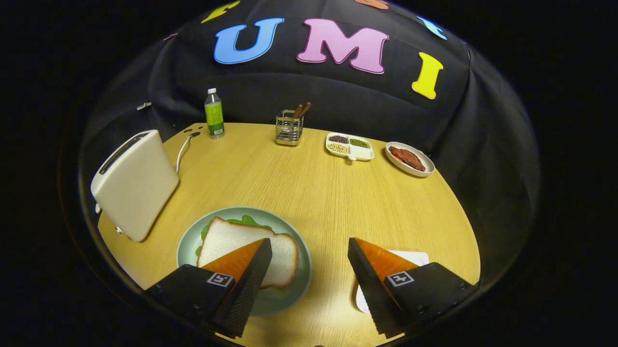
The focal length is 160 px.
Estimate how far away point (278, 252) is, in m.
0.179
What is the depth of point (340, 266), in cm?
20.3
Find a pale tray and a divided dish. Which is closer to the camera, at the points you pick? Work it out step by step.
Pale tray: at (413, 255), depth ≈ 20.9 cm
Divided dish: at (350, 146), depth ≈ 47.3 cm
Depths: 20.9 < 47.3
Closer to the camera: pale tray
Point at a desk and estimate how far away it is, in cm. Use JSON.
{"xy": [328, 193], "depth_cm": 32.6}
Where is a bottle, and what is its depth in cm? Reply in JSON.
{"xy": [214, 113], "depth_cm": 41.8}
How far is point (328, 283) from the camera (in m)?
0.180
